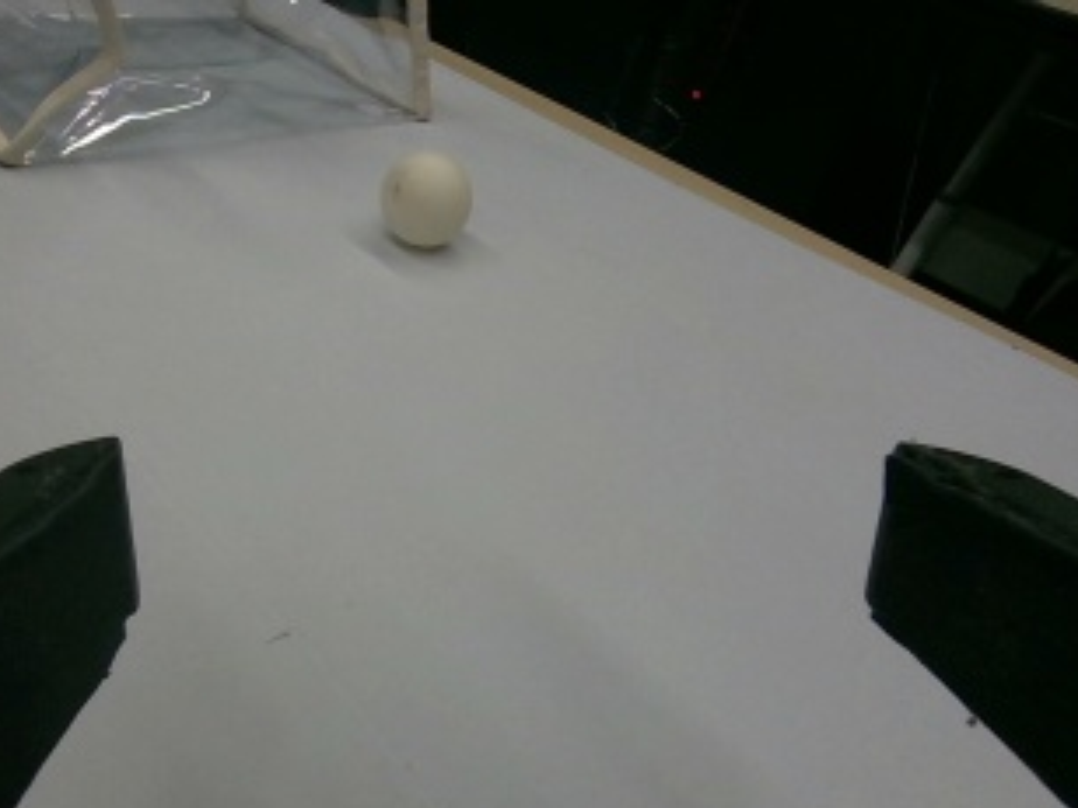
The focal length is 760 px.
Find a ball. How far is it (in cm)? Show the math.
Location: (428, 197)
Opposite edges: (425, 152), (425, 250)
Apparent size = 250 - 152 = 98 px
True size ≈ 4.0 cm
Depth = focal length × true size / apparent size = 760 × 4.0 / 98 = 31.0 cm
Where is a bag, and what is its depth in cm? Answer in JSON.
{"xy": [152, 71], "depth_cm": 43.9}
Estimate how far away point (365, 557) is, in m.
0.201
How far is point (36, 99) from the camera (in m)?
0.377
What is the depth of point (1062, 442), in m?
0.313
